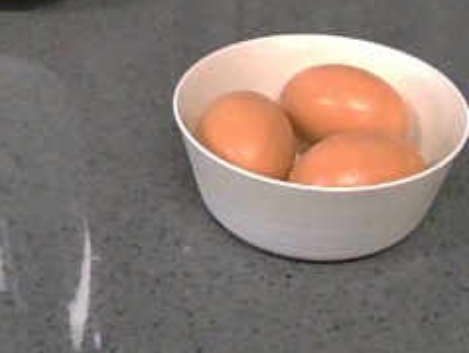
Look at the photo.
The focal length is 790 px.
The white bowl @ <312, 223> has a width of 11 centimeters.
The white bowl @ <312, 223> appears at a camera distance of 28 centimeters.
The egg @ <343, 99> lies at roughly 33 centimeters from the camera.
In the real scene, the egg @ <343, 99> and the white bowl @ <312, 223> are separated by 7 centimeters, point to point.
